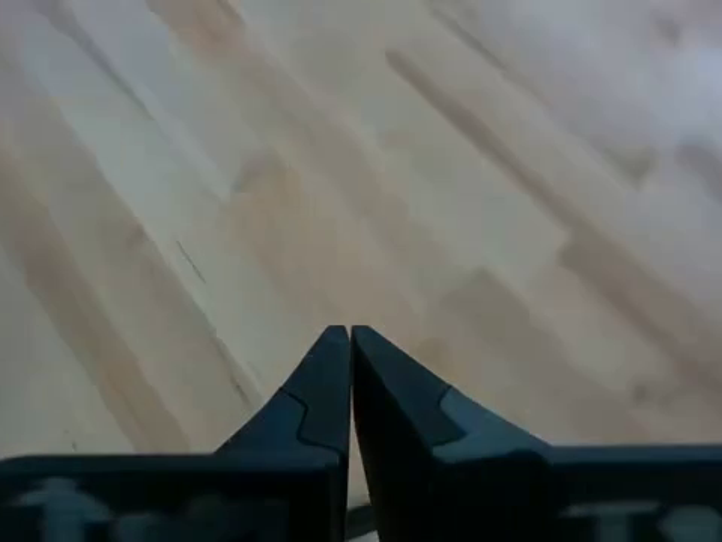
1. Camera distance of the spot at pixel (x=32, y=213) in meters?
0.288 m
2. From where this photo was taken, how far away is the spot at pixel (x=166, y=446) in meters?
0.248 m
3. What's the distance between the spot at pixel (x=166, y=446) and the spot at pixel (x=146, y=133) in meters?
0.189 m
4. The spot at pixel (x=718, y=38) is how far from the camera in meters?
0.290 m
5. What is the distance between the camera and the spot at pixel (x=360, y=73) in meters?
0.299 m
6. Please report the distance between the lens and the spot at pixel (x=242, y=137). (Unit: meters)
0.293 m
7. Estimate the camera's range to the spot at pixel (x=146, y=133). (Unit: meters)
0.298 m
